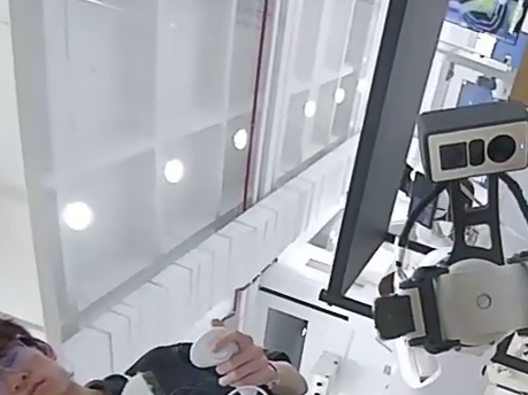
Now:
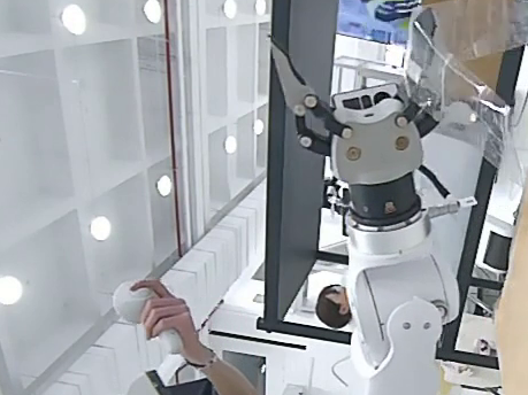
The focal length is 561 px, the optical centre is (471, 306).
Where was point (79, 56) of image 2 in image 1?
[181, 1]
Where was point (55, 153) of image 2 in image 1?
[144, 90]
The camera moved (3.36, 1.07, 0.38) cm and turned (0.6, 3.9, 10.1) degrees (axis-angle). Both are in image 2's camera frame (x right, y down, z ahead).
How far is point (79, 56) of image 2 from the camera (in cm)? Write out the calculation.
Match in image 1: (181, 1)
Lens distortion: too large to triangulate
Depth ~ 375.7 cm
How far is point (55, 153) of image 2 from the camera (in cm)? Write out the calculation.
Match in image 1: (144, 90)
Lens distortion: too large to triangulate
Depth ~ 369.6 cm
